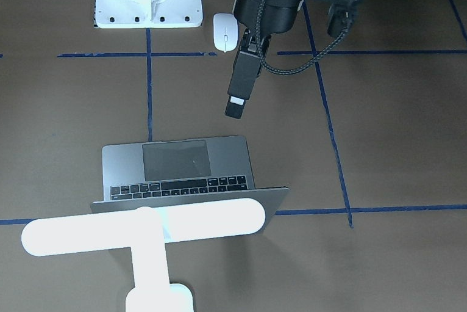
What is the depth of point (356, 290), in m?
0.792
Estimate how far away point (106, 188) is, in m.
0.845
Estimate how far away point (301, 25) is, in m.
1.057
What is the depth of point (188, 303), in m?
0.752
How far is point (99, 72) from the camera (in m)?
0.975
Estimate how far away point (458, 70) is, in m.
1.018
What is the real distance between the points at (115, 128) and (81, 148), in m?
0.085
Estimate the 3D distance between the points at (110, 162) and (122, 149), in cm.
3.7
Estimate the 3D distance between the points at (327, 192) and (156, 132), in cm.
38.2
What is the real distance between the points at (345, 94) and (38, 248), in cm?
78.5
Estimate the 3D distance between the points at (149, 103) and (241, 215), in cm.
52.0
